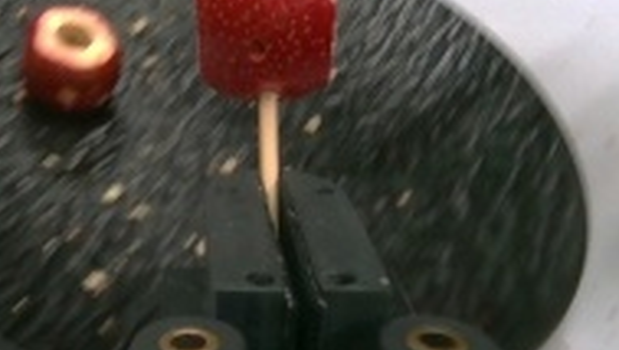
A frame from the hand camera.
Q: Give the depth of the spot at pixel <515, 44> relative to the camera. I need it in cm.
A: 31.4
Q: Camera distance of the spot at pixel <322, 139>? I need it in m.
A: 0.227
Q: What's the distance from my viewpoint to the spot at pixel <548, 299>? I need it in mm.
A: 188
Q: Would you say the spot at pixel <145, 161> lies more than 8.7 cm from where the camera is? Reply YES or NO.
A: YES.
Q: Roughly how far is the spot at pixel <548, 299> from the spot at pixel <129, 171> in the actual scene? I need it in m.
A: 0.114
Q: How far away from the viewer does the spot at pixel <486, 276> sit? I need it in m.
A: 0.194
